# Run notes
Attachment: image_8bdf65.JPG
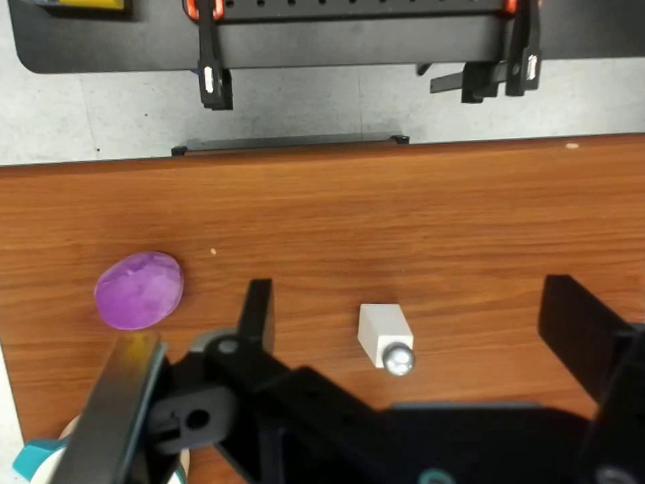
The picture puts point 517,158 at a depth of 0.432 m.
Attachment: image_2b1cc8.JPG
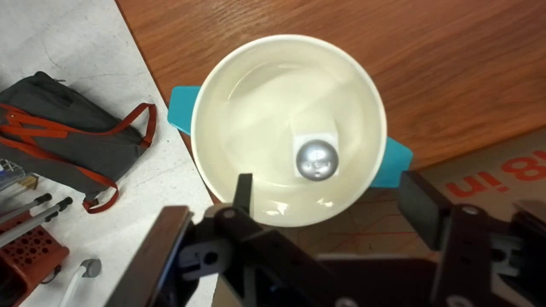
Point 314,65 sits 0.231 m from the camera.
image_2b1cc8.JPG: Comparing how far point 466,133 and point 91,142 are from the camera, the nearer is point 466,133.
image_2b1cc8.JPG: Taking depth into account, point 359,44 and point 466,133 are 0.110 m apart.
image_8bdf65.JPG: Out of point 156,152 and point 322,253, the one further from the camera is point 156,152.
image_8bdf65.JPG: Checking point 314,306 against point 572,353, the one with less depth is point 572,353.
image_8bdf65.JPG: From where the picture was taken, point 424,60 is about 0.437 m away.
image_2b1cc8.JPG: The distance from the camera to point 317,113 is 0.255 m.
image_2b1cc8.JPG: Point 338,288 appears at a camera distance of 0.074 m.
